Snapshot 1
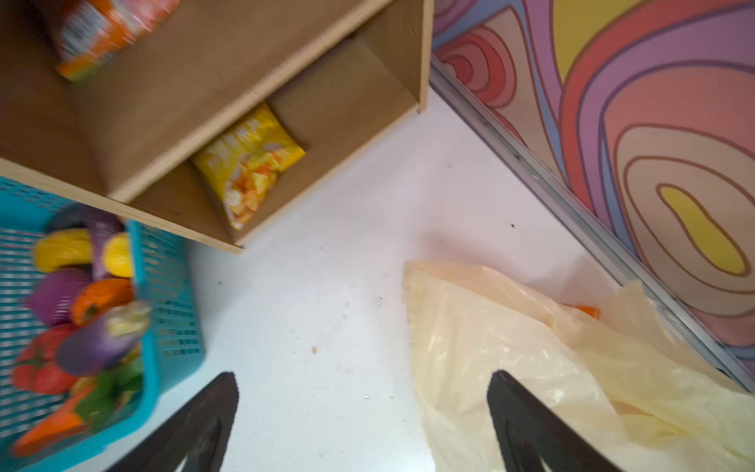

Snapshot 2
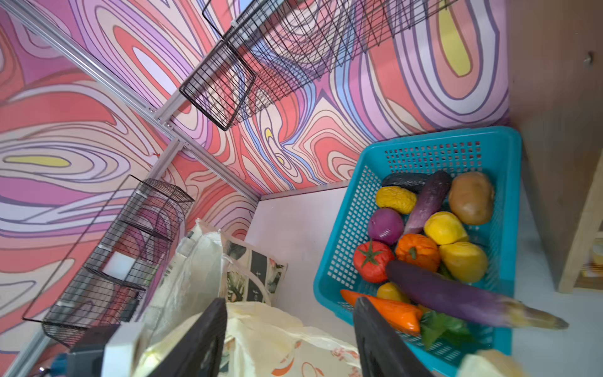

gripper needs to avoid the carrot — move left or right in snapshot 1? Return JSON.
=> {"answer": "right"}
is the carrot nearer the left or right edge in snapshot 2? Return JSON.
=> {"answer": "right"}
